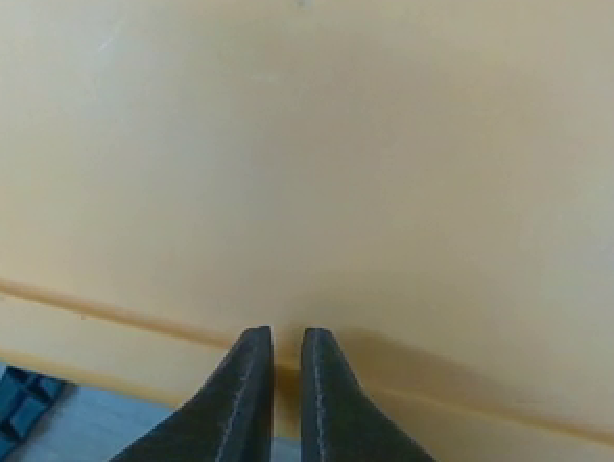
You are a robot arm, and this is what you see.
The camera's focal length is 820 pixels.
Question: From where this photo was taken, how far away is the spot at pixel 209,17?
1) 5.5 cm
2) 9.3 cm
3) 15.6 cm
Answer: 3)

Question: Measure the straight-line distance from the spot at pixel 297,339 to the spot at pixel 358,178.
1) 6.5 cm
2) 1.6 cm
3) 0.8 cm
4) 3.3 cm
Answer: 4)

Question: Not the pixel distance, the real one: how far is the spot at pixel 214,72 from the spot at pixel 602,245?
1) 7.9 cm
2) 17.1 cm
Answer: 1)

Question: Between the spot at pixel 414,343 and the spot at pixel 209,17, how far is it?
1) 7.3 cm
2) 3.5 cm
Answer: 1)

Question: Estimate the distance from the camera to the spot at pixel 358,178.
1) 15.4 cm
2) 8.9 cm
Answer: 1)

